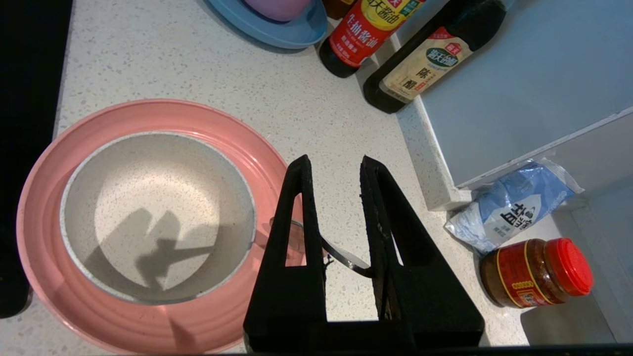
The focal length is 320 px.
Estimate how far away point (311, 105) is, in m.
0.411
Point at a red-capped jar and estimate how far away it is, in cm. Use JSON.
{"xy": [539, 272], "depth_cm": 39.8}
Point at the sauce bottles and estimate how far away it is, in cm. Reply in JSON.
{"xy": [367, 37], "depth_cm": 41.7}
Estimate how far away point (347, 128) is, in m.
0.432
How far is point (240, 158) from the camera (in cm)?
30.3
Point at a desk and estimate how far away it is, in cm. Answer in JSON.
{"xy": [316, 113], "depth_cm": 40.9}
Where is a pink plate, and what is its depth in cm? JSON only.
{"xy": [55, 277], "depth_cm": 19.5}
